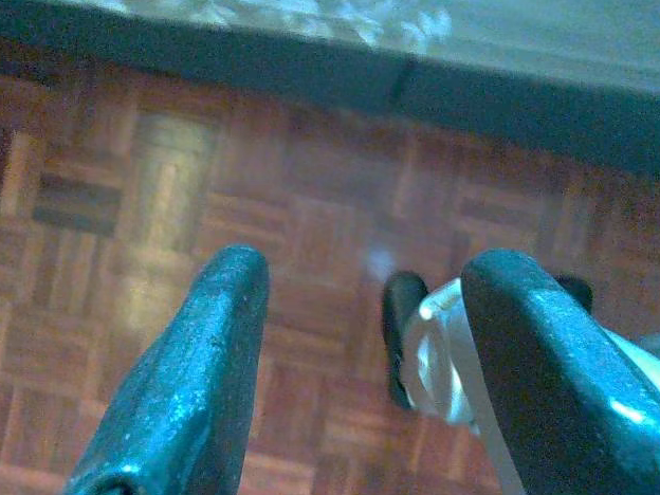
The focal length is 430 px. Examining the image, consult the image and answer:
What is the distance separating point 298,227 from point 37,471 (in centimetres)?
57.0

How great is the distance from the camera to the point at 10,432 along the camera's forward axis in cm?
67.4

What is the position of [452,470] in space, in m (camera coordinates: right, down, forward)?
(0.194, 0.354, 0.665)

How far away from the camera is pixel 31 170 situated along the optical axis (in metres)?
0.66

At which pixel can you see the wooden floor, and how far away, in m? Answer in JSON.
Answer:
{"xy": [311, 206], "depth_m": 0.647}

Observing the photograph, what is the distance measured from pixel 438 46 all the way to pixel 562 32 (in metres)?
0.10

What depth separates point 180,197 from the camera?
25.66 inches

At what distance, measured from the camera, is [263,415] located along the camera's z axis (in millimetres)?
666

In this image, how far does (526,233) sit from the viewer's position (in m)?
0.65

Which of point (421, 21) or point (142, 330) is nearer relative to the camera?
point (421, 21)

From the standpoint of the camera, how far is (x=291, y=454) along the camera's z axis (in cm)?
66.5

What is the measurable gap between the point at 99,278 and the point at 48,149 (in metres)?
0.22

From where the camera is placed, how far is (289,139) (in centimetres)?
64.4

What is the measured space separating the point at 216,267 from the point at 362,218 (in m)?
0.57

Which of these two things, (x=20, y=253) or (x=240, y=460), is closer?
(x=240, y=460)

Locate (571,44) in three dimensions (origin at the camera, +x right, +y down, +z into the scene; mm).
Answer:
(189, -159, 325)

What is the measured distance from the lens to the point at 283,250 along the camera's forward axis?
2.127ft
